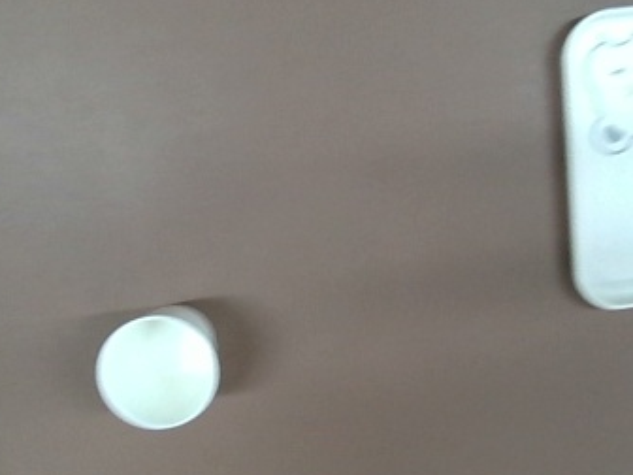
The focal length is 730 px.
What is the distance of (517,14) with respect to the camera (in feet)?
1.77

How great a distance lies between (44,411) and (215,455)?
0.14 meters

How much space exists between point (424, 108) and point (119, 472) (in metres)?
0.37

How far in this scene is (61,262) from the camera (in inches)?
21.49

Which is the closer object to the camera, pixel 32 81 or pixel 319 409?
pixel 32 81

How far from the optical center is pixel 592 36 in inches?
21.25

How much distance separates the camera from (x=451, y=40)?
1.772 feet

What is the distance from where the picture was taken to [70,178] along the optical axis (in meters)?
0.54

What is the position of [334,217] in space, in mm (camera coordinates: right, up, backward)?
(13, 14, -551)

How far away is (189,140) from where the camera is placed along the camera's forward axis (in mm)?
540

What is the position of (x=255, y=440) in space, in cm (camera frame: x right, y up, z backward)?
(-4.8, -16.0, -56.9)

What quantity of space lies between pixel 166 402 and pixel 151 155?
0.18 meters

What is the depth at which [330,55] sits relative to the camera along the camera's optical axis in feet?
1.76

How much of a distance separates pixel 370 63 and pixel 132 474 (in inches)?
14.39

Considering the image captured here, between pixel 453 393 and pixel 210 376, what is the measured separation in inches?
8.07

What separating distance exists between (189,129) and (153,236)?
3.31 inches

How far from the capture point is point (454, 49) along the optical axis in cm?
54.1

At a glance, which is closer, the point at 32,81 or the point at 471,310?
the point at 32,81

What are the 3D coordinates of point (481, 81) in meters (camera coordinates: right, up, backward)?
(0.121, 0.114, -0.545)

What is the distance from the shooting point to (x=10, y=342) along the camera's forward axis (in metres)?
0.55
